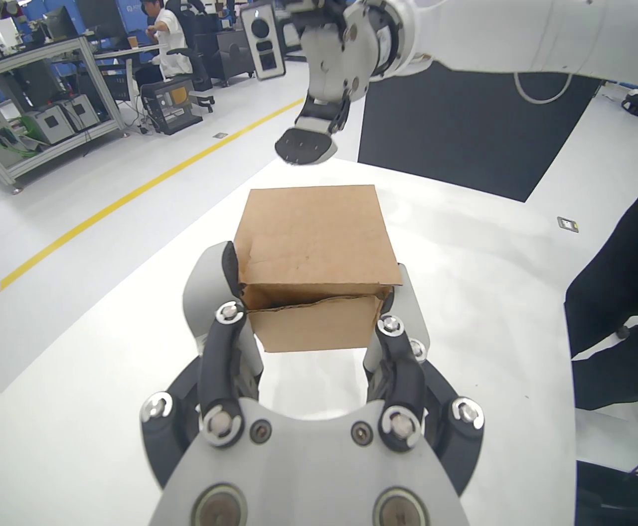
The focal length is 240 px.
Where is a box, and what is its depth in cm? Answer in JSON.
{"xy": [320, 269], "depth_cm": 10.8}
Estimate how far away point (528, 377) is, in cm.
25.2
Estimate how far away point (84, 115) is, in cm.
210.8
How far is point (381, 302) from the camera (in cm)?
11.2
